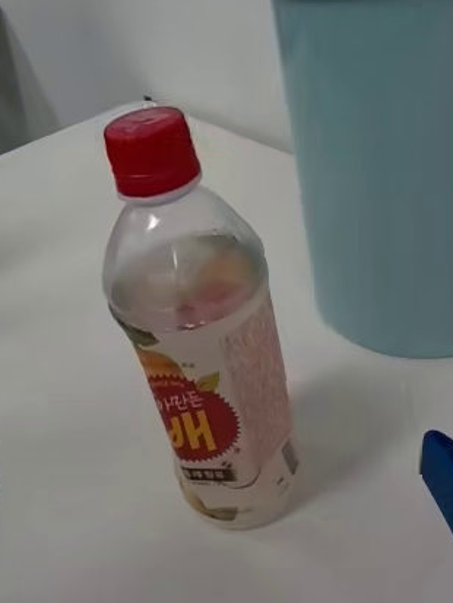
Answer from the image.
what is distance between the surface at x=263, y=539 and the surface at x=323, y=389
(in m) 0.106
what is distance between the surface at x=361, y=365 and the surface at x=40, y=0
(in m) 1.055
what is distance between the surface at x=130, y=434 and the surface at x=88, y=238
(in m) 0.269
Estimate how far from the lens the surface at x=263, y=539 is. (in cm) 29.2
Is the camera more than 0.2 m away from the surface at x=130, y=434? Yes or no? Yes
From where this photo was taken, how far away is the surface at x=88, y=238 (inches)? 22.6
